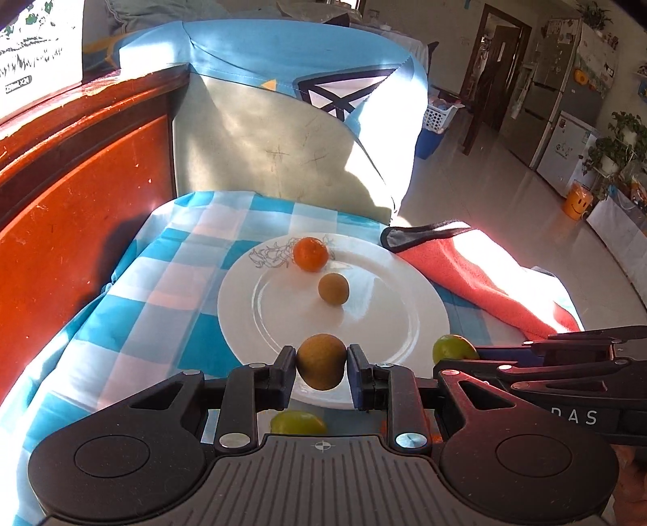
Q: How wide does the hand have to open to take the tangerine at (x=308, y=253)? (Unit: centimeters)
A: about 3.5 cm
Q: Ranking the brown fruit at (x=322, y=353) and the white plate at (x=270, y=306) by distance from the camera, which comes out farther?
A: the white plate
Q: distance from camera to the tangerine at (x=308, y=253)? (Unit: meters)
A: about 0.286 m
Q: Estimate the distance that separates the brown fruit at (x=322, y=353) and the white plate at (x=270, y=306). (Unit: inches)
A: about 4.9 in
